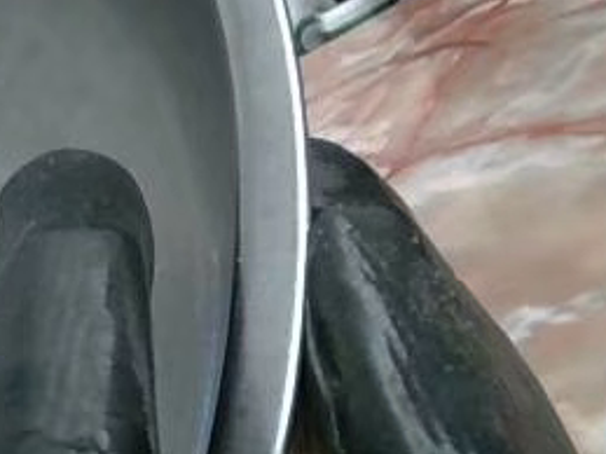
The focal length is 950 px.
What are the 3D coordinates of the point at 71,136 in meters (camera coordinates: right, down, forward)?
(-0.033, -0.013, 0.130)

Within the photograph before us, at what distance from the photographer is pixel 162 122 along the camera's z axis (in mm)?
117

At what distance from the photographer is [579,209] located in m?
0.40

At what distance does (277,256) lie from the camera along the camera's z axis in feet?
0.23

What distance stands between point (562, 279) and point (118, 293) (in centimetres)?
31.4

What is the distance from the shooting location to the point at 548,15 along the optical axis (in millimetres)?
633

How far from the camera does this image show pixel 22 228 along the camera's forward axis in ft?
0.26

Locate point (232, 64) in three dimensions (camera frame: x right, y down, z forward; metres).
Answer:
(-0.007, -0.015, 0.086)

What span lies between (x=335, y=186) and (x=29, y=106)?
7.2cm

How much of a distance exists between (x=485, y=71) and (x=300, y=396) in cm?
54.8

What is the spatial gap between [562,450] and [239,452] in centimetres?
2.2

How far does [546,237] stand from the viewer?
395 mm

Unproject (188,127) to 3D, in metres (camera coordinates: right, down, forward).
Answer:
(-0.014, -0.012, 0.112)

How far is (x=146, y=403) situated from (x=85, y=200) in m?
0.02

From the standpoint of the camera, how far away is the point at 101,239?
73 mm

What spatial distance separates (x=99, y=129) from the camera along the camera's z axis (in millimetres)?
126

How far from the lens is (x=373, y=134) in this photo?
58.7cm
